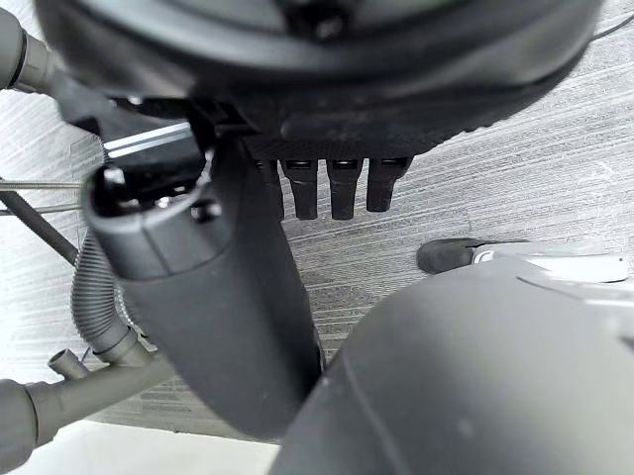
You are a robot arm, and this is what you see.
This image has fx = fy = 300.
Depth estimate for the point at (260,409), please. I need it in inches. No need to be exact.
It's 3 in away.
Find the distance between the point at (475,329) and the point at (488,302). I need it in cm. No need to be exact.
I get 2 cm.
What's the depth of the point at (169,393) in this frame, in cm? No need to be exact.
About 80 cm from the camera.
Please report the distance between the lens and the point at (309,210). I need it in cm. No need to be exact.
16 cm, roughly.
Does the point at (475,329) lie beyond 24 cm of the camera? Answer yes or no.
No.
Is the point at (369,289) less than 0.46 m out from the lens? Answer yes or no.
No.
